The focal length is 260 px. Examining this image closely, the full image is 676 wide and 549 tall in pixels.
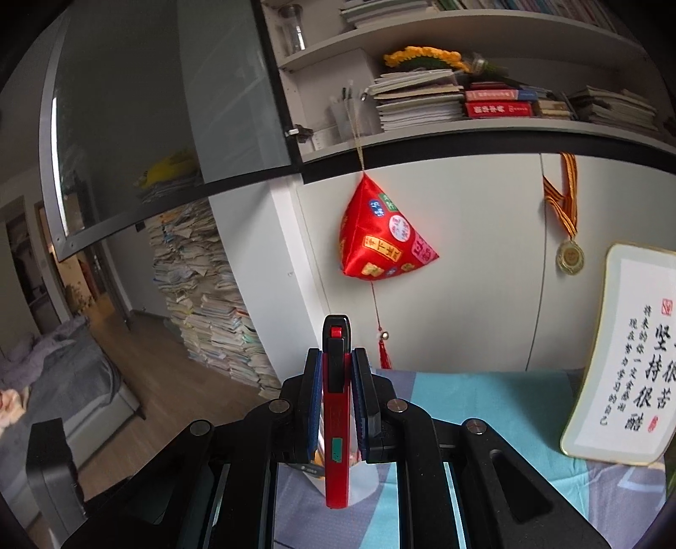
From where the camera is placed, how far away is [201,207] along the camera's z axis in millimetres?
796

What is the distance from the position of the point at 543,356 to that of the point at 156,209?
0.829 meters

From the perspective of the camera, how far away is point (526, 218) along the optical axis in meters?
0.378

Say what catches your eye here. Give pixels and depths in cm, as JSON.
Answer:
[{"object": "red plastic utility knife", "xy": [336, 422], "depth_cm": 11.1}]

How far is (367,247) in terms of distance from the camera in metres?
0.400

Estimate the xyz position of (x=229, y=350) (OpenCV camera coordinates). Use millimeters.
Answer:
(-509, 294, 1145)

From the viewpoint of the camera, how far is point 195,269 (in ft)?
3.240

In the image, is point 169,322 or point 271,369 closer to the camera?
point 271,369

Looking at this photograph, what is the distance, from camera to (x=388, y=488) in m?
0.225

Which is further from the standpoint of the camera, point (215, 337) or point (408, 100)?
point (215, 337)

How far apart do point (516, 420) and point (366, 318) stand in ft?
1.463

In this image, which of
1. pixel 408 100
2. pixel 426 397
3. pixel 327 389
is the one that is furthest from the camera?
pixel 408 100

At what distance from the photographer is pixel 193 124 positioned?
0.341 m

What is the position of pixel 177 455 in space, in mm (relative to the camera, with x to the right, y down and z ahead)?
(-42, 45, 49)

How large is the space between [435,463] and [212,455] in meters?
0.060

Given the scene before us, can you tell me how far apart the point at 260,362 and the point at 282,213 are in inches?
27.23

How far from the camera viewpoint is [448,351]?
1.926ft

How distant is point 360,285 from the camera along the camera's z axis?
615 millimetres
